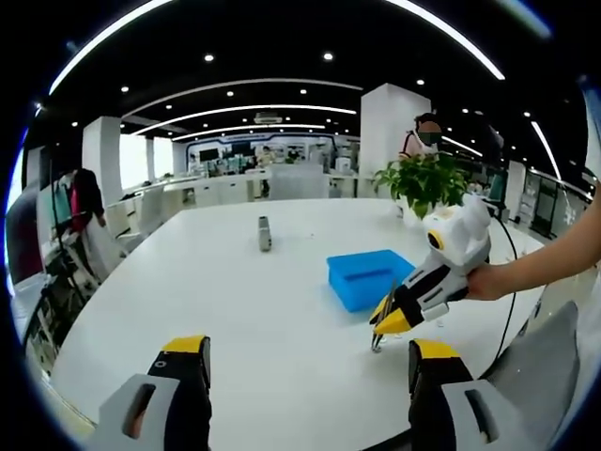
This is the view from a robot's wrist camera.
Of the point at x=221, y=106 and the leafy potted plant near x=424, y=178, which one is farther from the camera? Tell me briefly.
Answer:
It's the point at x=221, y=106.
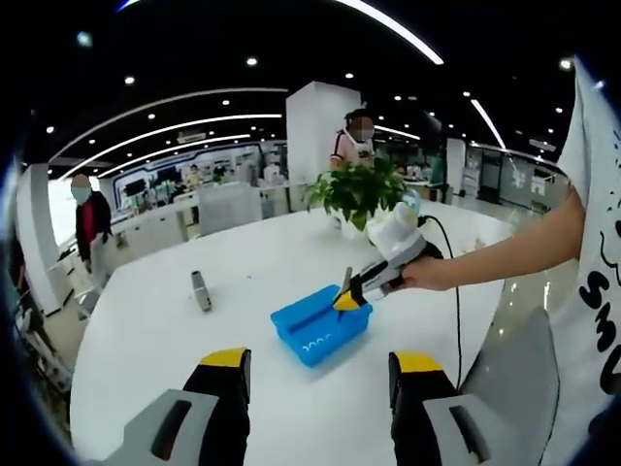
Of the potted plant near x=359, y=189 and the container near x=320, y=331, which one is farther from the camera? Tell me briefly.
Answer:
It's the potted plant.
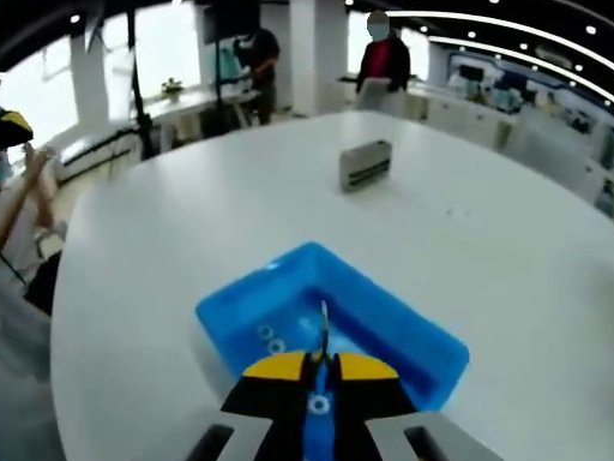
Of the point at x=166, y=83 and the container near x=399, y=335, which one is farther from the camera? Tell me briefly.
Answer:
It's the point at x=166, y=83.
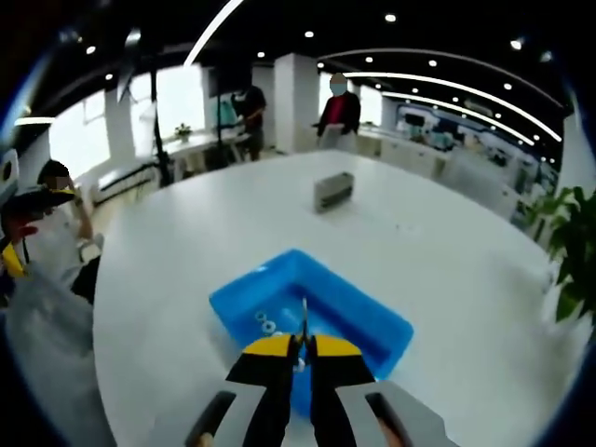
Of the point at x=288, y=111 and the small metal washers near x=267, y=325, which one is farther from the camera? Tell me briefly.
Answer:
It's the point at x=288, y=111.
